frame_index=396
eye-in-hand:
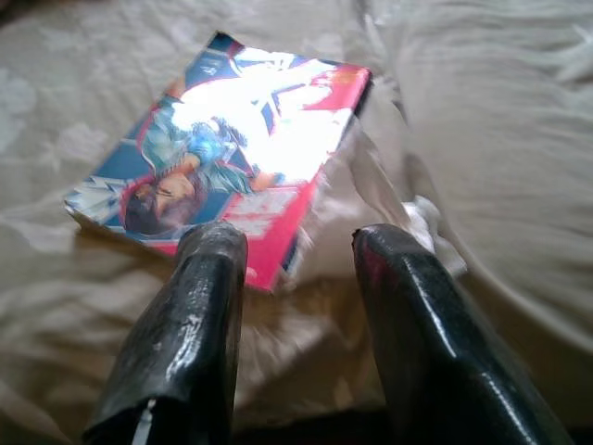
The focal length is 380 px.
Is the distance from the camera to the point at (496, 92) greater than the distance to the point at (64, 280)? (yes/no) Yes.
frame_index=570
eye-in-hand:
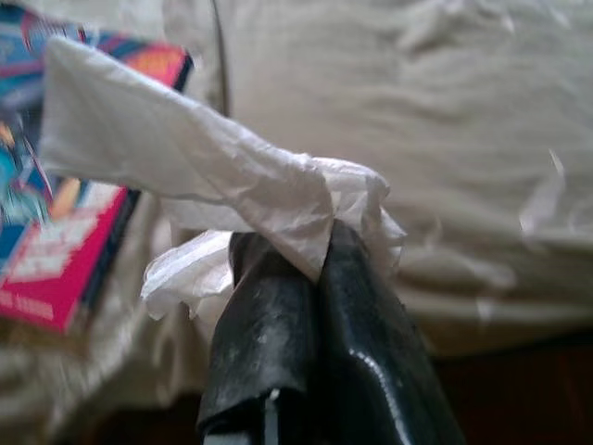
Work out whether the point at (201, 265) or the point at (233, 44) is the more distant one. point at (233, 44)
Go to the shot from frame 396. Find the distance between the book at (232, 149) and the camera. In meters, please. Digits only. 0.227
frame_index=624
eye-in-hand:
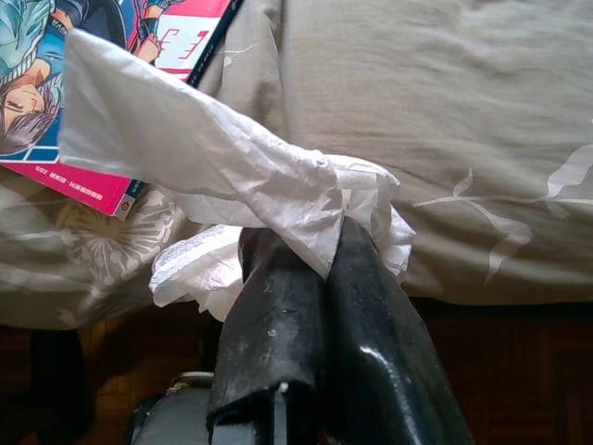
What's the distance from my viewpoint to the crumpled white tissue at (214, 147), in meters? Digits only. 0.065
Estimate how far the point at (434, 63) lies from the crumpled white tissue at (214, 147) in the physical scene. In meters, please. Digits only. 0.218
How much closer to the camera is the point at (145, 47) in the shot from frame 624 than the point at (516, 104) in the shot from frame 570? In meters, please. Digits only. 0.054
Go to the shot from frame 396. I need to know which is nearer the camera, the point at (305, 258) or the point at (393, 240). point at (393, 240)
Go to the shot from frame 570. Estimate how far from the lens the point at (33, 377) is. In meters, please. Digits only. 0.200
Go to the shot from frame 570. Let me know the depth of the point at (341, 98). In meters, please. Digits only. 0.249
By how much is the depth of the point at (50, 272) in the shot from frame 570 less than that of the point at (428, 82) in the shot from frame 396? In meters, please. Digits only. 0.081
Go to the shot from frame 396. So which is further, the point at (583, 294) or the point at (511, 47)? point at (511, 47)
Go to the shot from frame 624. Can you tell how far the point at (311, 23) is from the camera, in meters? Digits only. 0.231
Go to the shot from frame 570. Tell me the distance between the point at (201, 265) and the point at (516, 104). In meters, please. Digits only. 0.256
